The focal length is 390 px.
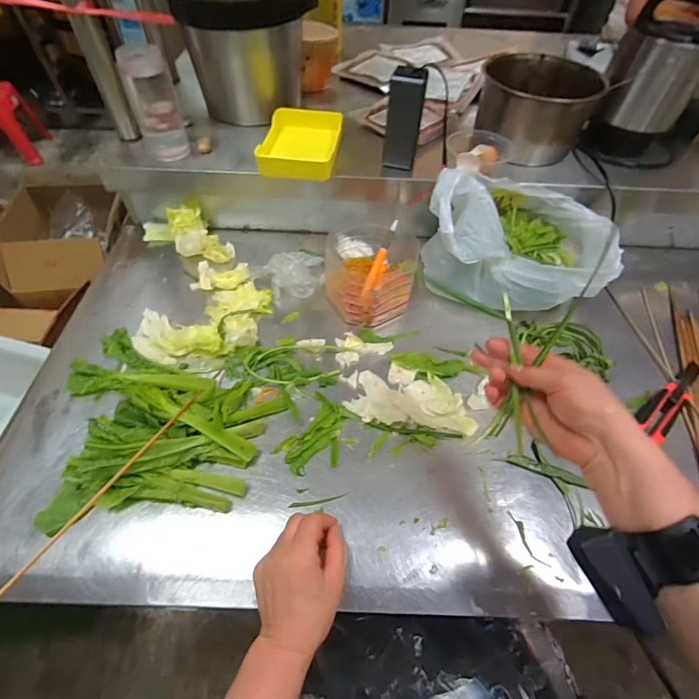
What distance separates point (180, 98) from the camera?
889 mm

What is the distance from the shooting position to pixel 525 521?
1.477 ft

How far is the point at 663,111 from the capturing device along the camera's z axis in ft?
2.189

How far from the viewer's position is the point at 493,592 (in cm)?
41.0

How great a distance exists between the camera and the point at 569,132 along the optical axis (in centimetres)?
64.8

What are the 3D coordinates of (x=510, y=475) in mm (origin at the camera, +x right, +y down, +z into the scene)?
(197, 154, 482)

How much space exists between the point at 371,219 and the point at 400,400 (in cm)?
39.9

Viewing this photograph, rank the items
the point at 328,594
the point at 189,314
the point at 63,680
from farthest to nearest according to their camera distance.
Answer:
1. the point at 63,680
2. the point at 189,314
3. the point at 328,594

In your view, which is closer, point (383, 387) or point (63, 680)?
point (383, 387)

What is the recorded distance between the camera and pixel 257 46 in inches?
26.71

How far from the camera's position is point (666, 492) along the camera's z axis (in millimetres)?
286

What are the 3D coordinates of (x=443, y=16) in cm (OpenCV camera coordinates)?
(43.8, -155.3, 183.7)

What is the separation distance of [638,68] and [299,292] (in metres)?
0.662

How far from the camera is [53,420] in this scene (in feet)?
1.657

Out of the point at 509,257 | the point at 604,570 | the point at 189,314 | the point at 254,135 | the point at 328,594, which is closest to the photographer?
the point at 604,570

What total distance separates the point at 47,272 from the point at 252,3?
43.20 inches

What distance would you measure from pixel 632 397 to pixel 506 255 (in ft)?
0.907

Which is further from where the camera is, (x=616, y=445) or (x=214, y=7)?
(x=214, y=7)

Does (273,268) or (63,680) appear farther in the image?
(63,680)

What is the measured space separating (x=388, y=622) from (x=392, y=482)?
144mm

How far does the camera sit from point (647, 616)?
273 mm

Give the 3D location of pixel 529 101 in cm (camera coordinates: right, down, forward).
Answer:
(29.2, -40.1, 63.7)

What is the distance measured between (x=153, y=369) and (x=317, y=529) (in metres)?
0.325
